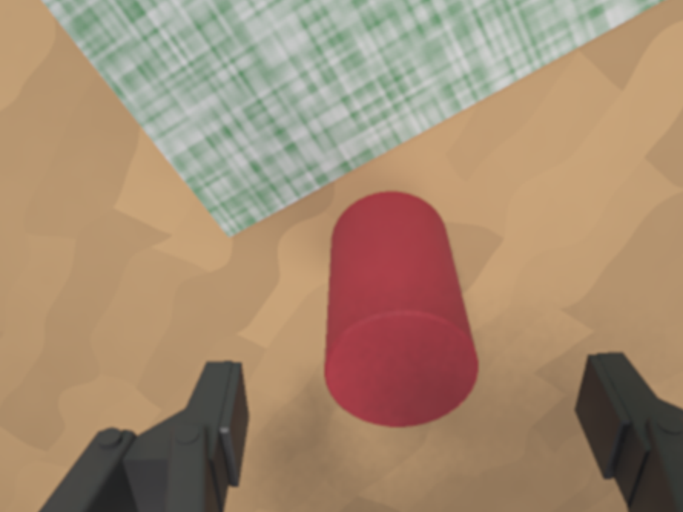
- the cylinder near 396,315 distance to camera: 15.8 centimeters
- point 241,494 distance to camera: 29.6 centimeters
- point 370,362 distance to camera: 16.5 centimeters
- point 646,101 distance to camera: 20.0 centimeters
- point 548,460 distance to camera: 28.1 centimeters
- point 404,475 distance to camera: 28.8 centimeters
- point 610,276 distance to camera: 23.2 centimeters
